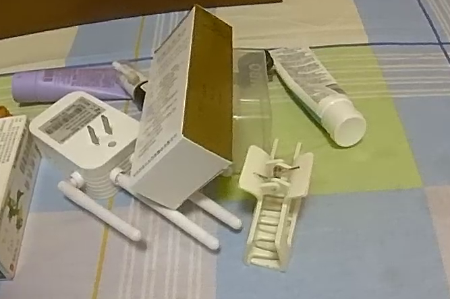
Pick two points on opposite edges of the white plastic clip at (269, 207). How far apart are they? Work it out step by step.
Actual size ≈ 6.7 cm
Edges: (258, 264), (279, 158)
Size in the image = √((279 − 258)² + (264 − 158)²) = 108 px
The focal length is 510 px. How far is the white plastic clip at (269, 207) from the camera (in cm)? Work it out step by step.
Distance from the camera = focal length × actual size ÷ size in the image = 510 × 6.7 ÷ 108 = 31.6 cm
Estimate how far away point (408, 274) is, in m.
0.289
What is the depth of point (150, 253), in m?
0.330
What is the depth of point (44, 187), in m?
0.380
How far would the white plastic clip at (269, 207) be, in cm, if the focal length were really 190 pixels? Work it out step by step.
Distance from the camera = focal length × actual size ÷ size in the image = 190 × 6.7 ÷ 108 = 11.8 cm
